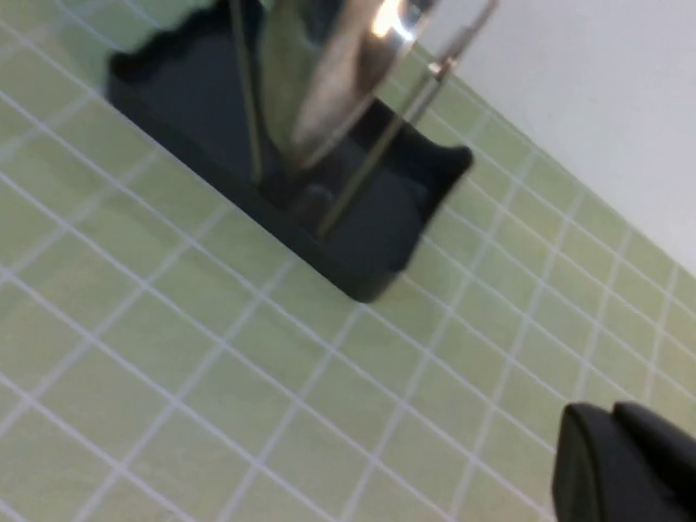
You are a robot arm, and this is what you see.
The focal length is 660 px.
viewer distance to the point at column 385, row 434: 36.3 cm.
farther-by the point at column 508, row 445 vs the point at column 208, row 375: 5.7 cm.
the rack seen at column 371, row 233 observed depth: 43.4 cm.
the point at column 475, row 399 depth from viewpoint: 40.1 cm.
Euclidean distance the rack seen at column 371, row 233 to the point at column 663, row 263: 27.3 cm.
